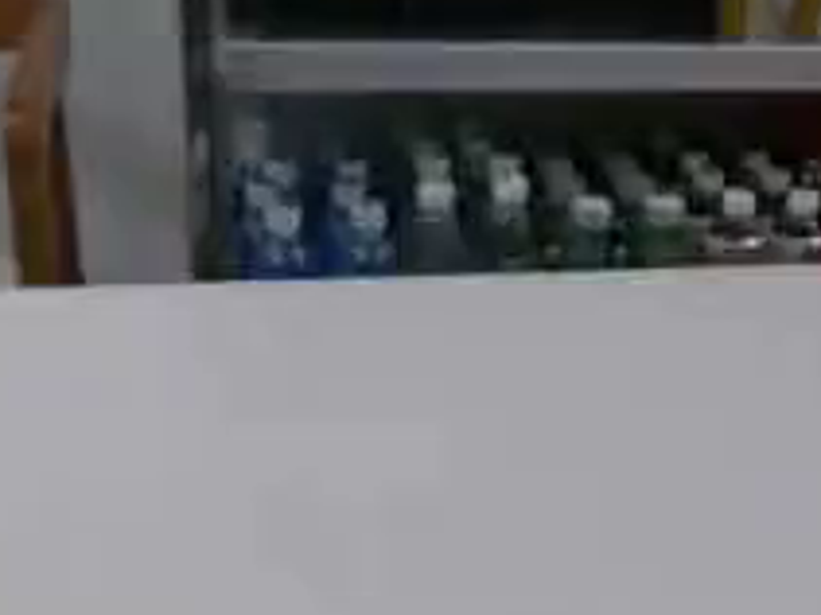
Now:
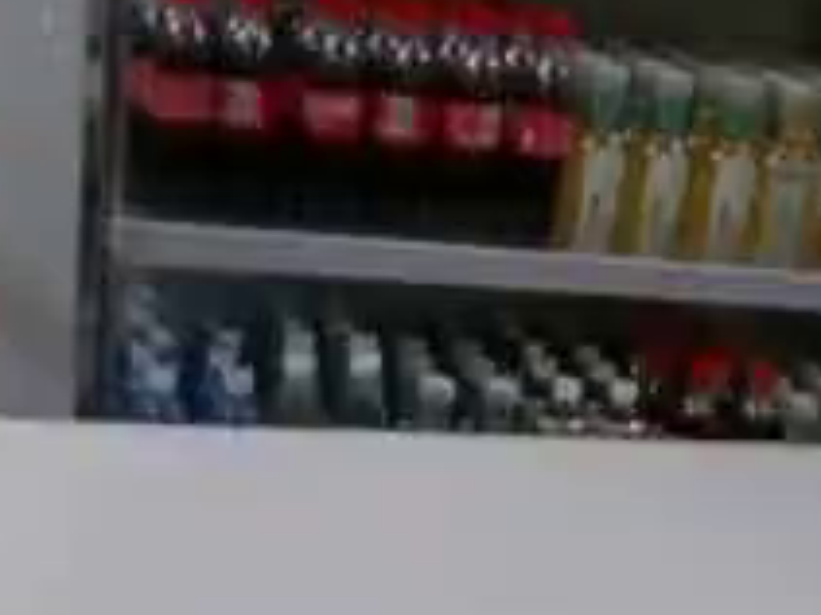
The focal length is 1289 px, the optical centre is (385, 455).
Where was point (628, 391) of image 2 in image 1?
[807, 201]
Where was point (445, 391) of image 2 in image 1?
[600, 213]
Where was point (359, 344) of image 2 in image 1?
[501, 166]
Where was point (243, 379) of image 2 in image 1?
[373, 215]
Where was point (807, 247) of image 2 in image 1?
out of view
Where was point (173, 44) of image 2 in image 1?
out of view
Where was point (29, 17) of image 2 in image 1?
out of view
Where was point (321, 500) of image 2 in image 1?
[547, 374]
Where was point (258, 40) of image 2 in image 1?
out of view
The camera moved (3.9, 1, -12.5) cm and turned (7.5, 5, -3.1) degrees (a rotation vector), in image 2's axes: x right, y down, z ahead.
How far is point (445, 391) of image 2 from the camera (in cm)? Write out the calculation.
In image 1: (600, 213)
Lens distortion: small
Without the rotation = (600, 213) rotated by (-7.5, -5, 3.1) degrees = (491, 395)
Shift in x = 491 - 445 = 46 px
Pixels from centre = 491 - 385 = 106 px
Depth = (focal length * move right - pixels from centre * move ahead) / shift = (1289 * 3.9 - 106 * (-12.5)) / 46 = (5027.1 - (-1325)) / 46 = 6352.1 / 46 = 138.1 cm
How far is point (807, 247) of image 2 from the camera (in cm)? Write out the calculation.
In image 1: out of view, so can't triangulate
Depth by eye: about 141.1 cm
